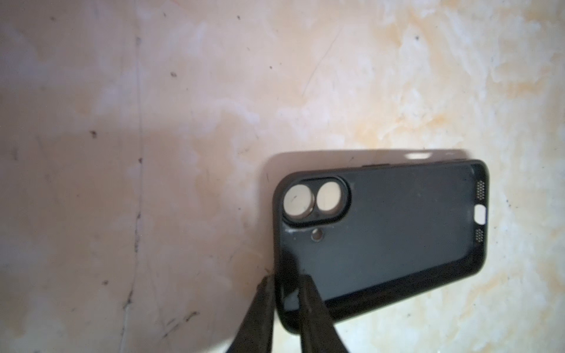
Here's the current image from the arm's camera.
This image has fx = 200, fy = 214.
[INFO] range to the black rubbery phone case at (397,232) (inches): 4.7
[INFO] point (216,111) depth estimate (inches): 3.4
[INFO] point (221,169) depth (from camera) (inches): 3.5
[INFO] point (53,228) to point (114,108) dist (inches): 1.8
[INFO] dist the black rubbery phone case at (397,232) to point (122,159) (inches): 5.6
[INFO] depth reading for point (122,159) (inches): 3.0
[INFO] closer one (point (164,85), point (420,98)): point (164,85)
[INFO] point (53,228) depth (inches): 2.8
